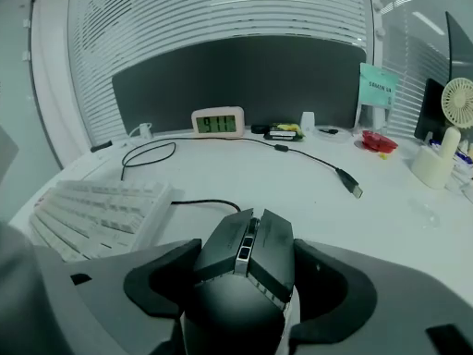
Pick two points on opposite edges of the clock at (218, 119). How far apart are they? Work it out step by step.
Actual size: about 7.4 cm
Opposite edges: (218, 107), (218, 136)
Apparent size = 136 - 107 = 29 px
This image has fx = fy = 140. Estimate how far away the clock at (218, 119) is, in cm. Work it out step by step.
Distance = focal length * actual size / apparent size = 140 * 7.4 / 29 = 35.7 cm
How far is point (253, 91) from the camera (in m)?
0.339
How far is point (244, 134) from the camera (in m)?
0.376
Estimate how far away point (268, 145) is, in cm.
30.7
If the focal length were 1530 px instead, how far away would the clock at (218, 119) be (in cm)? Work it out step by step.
Distance = focal length * actual size / apparent size = 1530 * 7.4 / 29 = 390.4 cm
